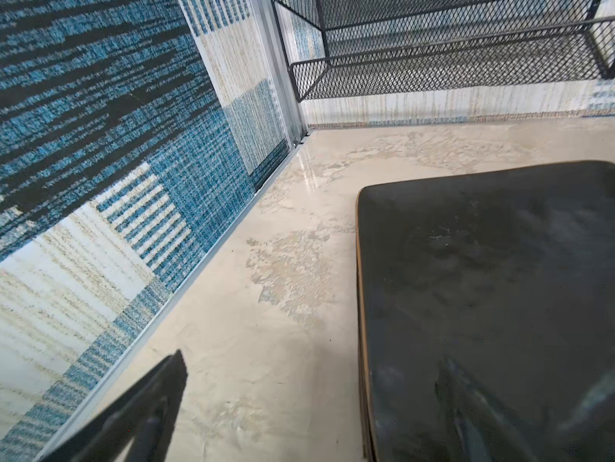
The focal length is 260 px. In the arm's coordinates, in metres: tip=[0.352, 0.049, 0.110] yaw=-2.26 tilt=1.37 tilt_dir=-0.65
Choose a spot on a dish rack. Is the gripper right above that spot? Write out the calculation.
Dish rack: pixel (524, 37)
Where the gripper would land: (340, 446)
Gap right in the image ≈ 0.277 m
Gap up in the image ≈ 0.328 m
Image right, in the arm's axes = (cos(yaw), sin(yaw)) = (cos(-2.26), sin(-2.26)) = (-0.636, -0.772)
Image up, in the arm's axes = (-sin(yaw), cos(yaw)) = (0.772, -0.636)
Move = gap right × image right + gap up × image up = 0.277 × (-0.636, -0.772) + 0.328 × (0.772, -0.636) = (0.077, -0.422) m
Target = tip + move = (0.352, 0.049) + (0.077, -0.422) = (0.429, -0.373) m
Length of the move = √(0.077² + (-0.422)²) = 0.429 m
Lined up (within 0.02 m)? 0.429 ≥ 0.02, so no
